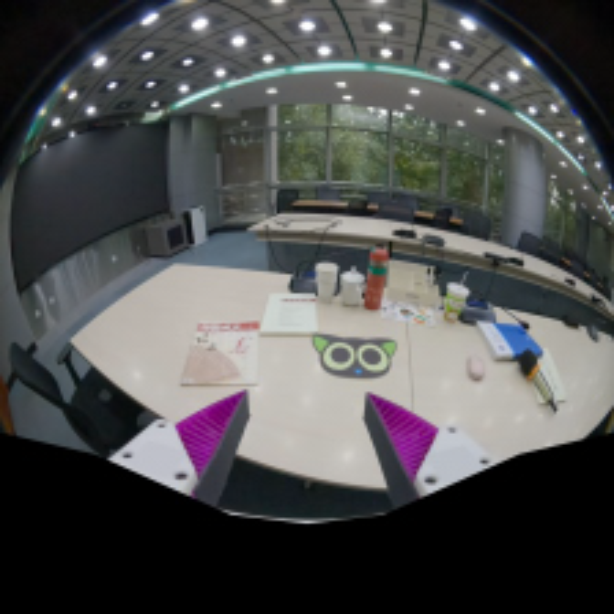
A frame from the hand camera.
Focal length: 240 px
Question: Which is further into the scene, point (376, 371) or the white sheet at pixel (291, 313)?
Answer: white sheet at pixel (291, 313)

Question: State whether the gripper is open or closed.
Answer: The gripper is open.

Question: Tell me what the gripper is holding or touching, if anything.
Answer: The gripper isn't holding or touching anything.

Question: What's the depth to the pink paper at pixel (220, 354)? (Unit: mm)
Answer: 650

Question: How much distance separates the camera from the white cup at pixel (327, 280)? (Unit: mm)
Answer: 857

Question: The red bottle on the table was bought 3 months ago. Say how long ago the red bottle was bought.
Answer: 3 months ago

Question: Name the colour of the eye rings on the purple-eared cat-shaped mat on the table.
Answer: The ears are green, not purple; the eye rings are pale cream.

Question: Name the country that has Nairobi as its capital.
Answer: Nairobi is the capital of Kenya.

